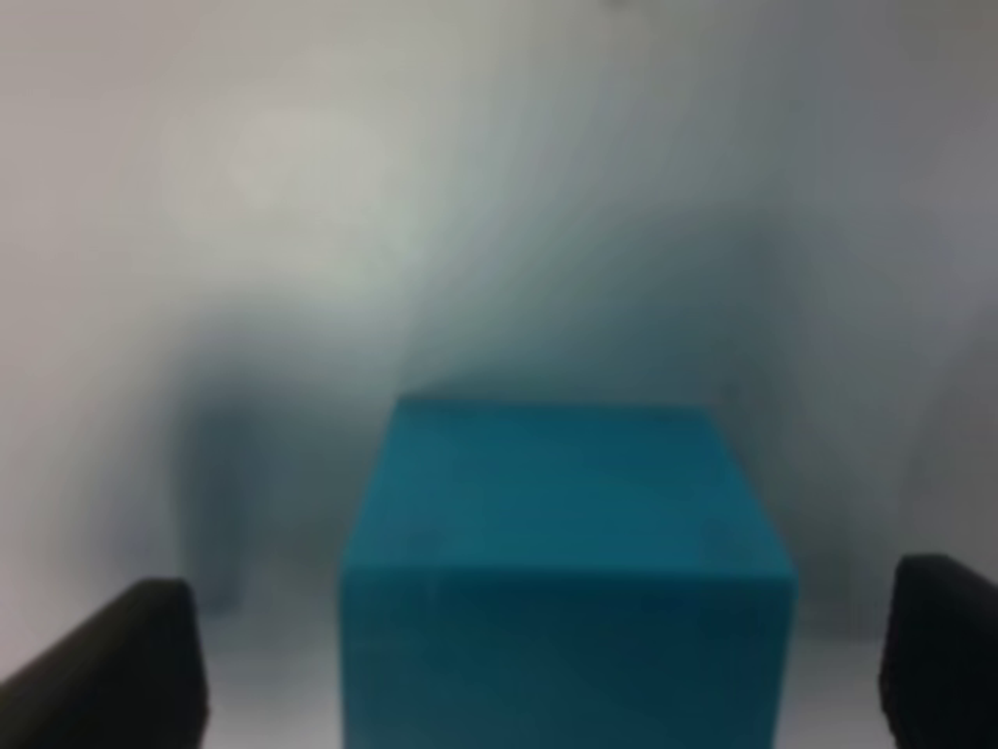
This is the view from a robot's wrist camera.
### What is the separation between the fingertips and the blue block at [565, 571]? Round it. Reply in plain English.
The Euclidean distance from the gripper fingertips to the blue block at [565, 571] is 3 centimetres.

